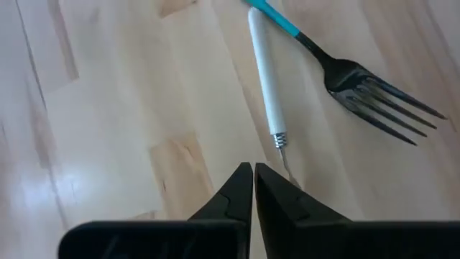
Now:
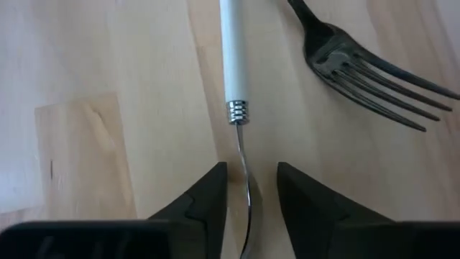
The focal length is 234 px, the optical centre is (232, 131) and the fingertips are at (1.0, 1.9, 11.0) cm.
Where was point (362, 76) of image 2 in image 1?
[372, 98]
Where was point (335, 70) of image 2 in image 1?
[350, 96]
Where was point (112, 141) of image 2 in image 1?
[197, 165]
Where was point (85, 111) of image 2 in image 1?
[178, 148]
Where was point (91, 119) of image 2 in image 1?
[183, 153]
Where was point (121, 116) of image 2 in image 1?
[201, 148]
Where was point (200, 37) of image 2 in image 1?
[245, 78]
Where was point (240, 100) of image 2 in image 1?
[280, 132]
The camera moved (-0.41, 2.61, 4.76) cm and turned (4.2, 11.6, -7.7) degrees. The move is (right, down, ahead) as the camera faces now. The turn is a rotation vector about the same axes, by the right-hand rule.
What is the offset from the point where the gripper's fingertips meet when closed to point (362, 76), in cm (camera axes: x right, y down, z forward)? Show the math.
Match in image 1: (372, 98)
Lens distortion: small
With the camera's turn undone = (372, 98) rotated by (-4.2, -11.6, 7.7) degrees = (315, 132)
Disparity in y = 132 − 76 = 56 px
Pixels from centre = 132 − 131 = 1 px
Depth = (focal length × move down − pixels from centre × move ahead) ÷ disparity = (234 × 2.61 − 1 × 4.76) ÷ 56 = (610.74 − 4.76) ÷ 56 = 605.98 ÷ 56 = 10.8 cm
Right of the camera = (x − centre x) × depth ÷ focal length = (362 − 232) × 10.8 ÷ 234 = 6.0 cm
Down from the camera = (y − centre y) × depth ÷ focal length = (76 − 131) × 10.8 ÷ 234 = -2.5 cm
From the fingertips = (right, down, depth) − fingertips = (6.0, -2.5, 10.8) − (1.0, 1.9, 11.0) = (5.0, -4.4, -0.2) cm
If I closed now, would that point be between the fingertips? no
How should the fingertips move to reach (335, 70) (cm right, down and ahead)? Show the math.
Match in image 1: (350, 96)
Lens distortion: small
With the camera's turn undone = (350, 96) rotated by (-4.2, -11.6, 7.7) degrees = (297, 127)
Disparity in y = 127 − 70 = 57 px
Pixels from centre = 127 − 131 = -4 px
Depth = (focal length × move down − pixels from centre × move ahead) ÷ disparity = (234 × 2.61 − (-4) × 4.76) ÷ 57 = (610.74 − (-19.04)) ÷ 57 = 629.78 ÷ 57 = 11.0 cm
Right of the camera = (x − centre x) × depth ÷ focal length = (335 − 232) × 11.0 ÷ 234 = 4.8 cm
Down from the camera = (y − centre y) × depth ÷ focal length = (70 − 131) × 11.0 ÷ 234 = -2.9 cm
From the fingertips = (right, down, depth) − fingertips = (4.8, -2.9, 11.0) − (1.0, 1.9, 11.0) = (3.8, -4.8, 0.0) cm
If I closed now, would that point be between the fingertips? no
